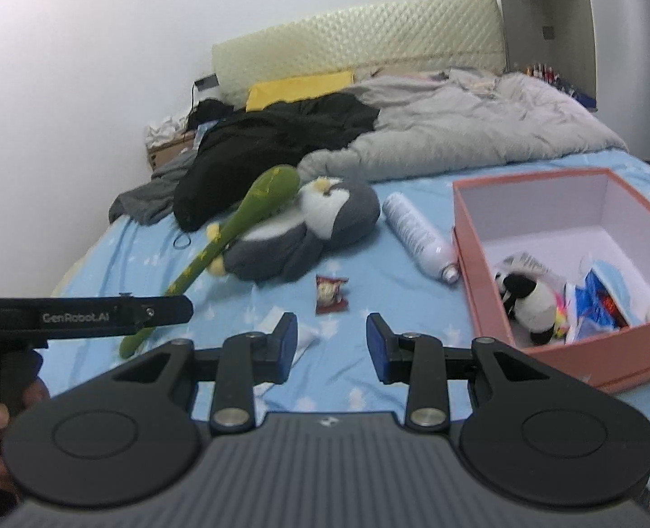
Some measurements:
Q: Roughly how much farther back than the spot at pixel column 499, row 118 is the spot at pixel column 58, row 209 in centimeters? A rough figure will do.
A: Roughly 37cm farther from the camera.
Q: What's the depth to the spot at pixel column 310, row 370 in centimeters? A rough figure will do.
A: Roughly 41cm from the viewpoint.
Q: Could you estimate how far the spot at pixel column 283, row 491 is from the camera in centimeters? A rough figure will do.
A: It's 4cm away.
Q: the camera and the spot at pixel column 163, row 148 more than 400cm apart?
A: nope
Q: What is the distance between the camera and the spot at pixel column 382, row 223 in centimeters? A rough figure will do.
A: About 64cm from the camera.
